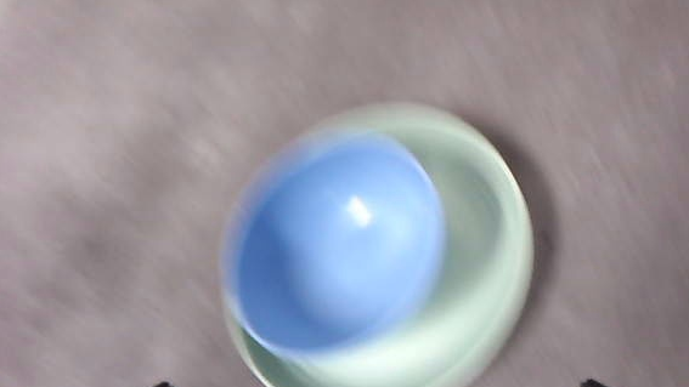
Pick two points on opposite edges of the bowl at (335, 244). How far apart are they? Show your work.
Actual size ≈ 13.9 cm
Edges: (229, 304), (431, 183)
Size in pixels = √((431 - 229)² + (304 - 183)²) = 235 px
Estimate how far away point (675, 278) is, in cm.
28.5
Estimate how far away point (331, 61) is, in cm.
42.9
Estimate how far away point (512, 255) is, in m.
0.32
